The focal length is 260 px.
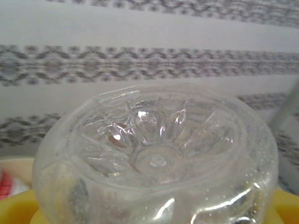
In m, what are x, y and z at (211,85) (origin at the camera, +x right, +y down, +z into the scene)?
(0.147, -0.063, 0.595)

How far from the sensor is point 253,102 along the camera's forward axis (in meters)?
0.73

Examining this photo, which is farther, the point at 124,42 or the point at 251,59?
the point at 251,59

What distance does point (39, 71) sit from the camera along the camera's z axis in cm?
39.3

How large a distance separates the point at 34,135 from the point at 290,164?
76.9 centimetres

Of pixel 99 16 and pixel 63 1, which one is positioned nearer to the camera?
pixel 63 1

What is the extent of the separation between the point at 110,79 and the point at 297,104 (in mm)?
621

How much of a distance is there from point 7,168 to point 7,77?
152 mm

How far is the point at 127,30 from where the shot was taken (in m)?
0.41

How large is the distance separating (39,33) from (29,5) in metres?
0.04

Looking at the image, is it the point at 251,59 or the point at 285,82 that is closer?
the point at 251,59

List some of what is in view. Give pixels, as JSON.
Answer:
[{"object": "clear bottle", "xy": [156, 162]}]

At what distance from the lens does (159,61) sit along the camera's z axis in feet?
1.58

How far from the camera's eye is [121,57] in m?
0.44

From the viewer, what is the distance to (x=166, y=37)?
1.471 feet

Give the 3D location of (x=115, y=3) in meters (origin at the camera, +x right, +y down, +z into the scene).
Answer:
(-0.050, -0.162, 0.369)

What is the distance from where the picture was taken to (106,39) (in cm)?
40.4

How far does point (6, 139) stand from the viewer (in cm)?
45.3
